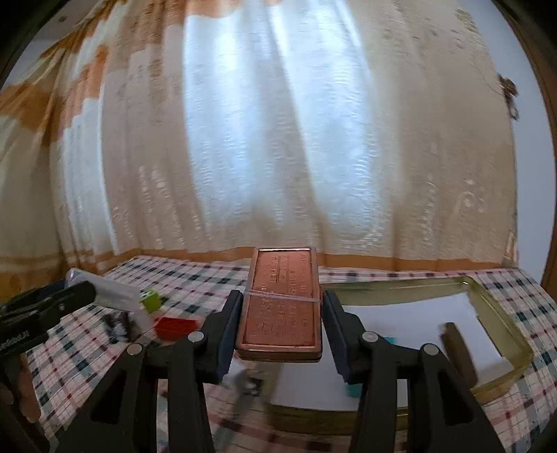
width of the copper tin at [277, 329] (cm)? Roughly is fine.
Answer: 4 centimeters
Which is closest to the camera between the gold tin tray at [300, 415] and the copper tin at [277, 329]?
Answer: the copper tin
